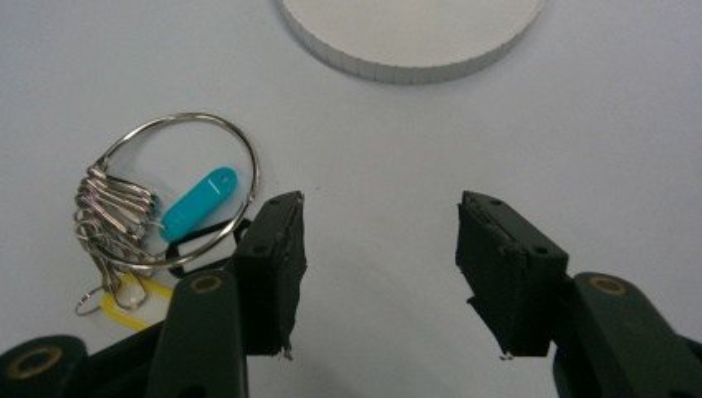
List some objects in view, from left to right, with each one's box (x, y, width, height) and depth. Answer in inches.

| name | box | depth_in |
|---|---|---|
| yellow key tag | [101, 274, 71, 56] | 6.8 |
| teal key tag | [161, 167, 76, 75] | 7.3 |
| white round disc | [280, 0, 265, 85] | 7.8 |

